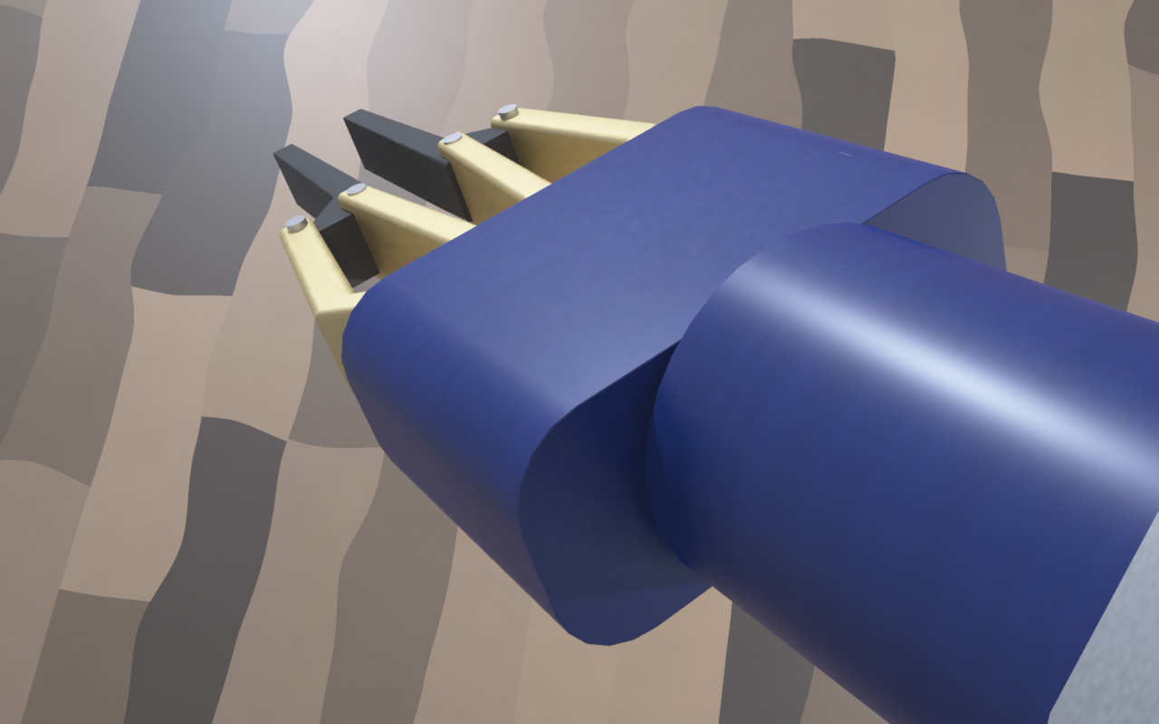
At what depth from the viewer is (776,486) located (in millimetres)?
138

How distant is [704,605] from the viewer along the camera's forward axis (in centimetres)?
65.3

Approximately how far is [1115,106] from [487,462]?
694mm

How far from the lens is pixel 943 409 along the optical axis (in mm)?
124

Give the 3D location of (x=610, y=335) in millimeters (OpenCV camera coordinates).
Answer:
(4, -4, 165)

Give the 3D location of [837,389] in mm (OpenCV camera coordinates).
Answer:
(29, 3, 134)

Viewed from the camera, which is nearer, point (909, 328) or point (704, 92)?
point (909, 328)

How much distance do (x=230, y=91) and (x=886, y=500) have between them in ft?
2.25

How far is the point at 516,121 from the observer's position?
273 millimetres

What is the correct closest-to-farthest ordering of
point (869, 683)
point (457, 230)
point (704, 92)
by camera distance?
point (869, 683) → point (457, 230) → point (704, 92)

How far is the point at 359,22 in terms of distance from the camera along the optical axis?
0.75m

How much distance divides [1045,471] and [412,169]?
0.20 meters

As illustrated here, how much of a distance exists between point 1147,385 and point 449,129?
0.65m

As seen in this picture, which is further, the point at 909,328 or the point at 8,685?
the point at 8,685

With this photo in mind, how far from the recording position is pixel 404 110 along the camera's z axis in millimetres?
736

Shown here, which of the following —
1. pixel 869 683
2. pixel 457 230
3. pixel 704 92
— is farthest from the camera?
pixel 704 92

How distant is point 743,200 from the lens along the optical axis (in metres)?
0.19

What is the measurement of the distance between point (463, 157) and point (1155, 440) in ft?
0.58

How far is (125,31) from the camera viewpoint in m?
0.75

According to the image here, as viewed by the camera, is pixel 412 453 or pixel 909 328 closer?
pixel 909 328

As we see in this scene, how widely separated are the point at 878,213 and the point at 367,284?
558mm

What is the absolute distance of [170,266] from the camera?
27.79 inches

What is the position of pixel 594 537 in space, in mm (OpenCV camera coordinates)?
(2, 23, 163)
